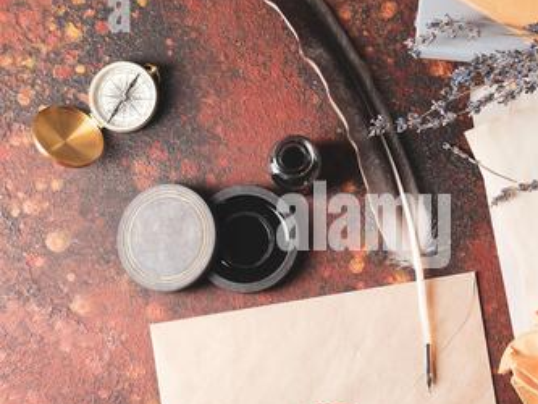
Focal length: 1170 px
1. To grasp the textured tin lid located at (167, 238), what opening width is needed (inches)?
Somewhere near 2.2 in.
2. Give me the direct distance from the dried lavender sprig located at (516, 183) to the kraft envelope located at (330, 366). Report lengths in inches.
Around 5.5 in.
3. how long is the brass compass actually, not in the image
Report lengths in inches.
3.0 in, roughly.
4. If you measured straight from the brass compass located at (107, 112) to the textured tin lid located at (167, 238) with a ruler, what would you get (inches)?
It's about 3.1 in.
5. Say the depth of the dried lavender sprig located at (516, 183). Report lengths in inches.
The depth is 25.0 in.
